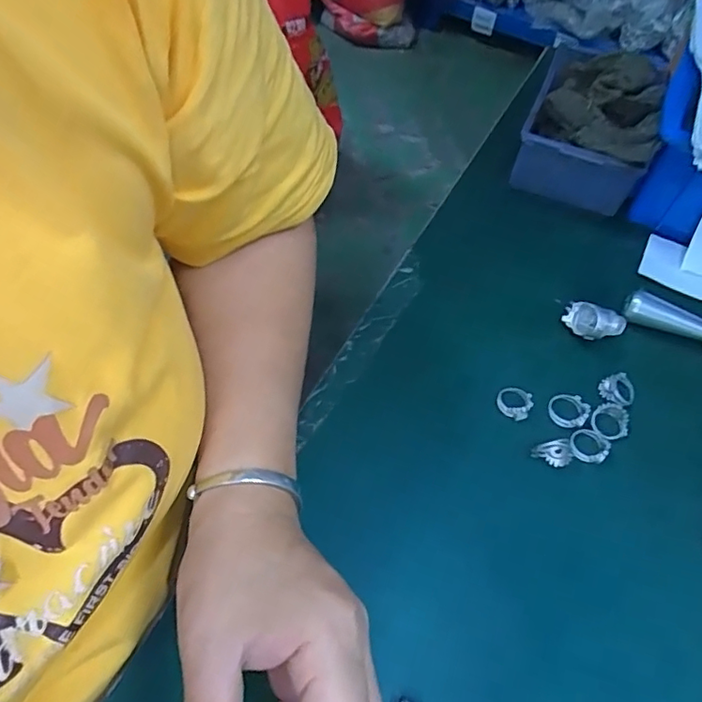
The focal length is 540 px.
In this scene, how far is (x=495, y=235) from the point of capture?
42.0 cm

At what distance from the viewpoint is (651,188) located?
0.40m

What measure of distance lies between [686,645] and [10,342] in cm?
33.6

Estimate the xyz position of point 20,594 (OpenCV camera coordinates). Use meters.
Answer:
(-0.114, 0.084, 0.186)

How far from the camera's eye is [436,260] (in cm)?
40.9

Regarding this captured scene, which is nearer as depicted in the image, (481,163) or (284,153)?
(284,153)

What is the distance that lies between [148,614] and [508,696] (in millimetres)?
182

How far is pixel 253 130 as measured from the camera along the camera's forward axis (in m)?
0.21

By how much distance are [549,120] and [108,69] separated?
39.8 cm

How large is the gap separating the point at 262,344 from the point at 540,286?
227 mm

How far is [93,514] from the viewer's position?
192 mm

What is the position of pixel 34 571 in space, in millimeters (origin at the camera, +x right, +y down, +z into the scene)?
(-109, 76, 187)

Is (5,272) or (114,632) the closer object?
(5,272)

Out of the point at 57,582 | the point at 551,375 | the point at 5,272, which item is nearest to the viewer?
the point at 5,272

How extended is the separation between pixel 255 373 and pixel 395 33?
2175 mm

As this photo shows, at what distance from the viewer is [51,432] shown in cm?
16.1

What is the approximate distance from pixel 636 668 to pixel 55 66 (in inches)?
13.85

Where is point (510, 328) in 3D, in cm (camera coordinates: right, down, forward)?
(11.2, -1.6, 38.1)

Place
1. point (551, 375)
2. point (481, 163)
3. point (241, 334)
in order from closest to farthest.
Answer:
point (241, 334) < point (551, 375) < point (481, 163)

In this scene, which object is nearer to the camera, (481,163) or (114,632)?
(114,632)

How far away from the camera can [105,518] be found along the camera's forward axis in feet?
0.64

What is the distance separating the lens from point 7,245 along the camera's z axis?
13.9cm

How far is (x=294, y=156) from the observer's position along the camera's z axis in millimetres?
244
